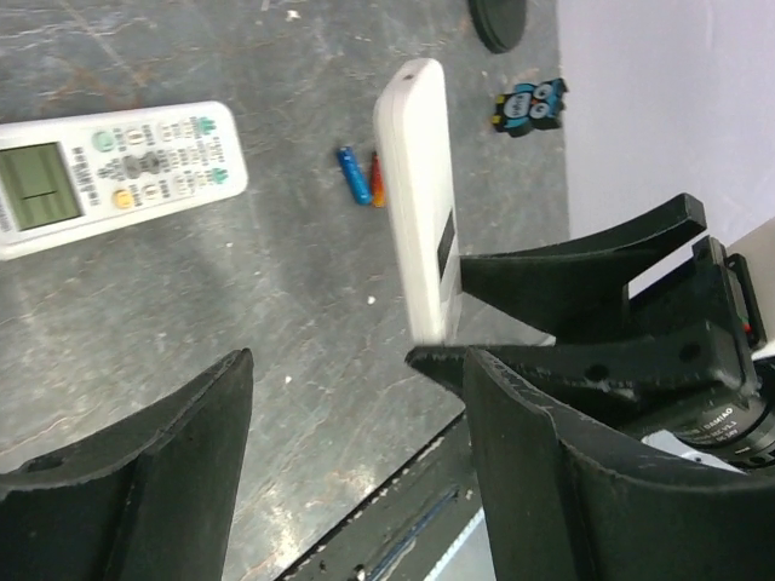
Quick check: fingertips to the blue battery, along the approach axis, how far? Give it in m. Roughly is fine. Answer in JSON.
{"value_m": 0.22}

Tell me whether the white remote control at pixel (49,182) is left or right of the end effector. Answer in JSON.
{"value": "left"}

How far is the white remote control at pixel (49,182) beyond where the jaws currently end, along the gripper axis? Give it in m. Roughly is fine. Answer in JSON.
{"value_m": 0.09}

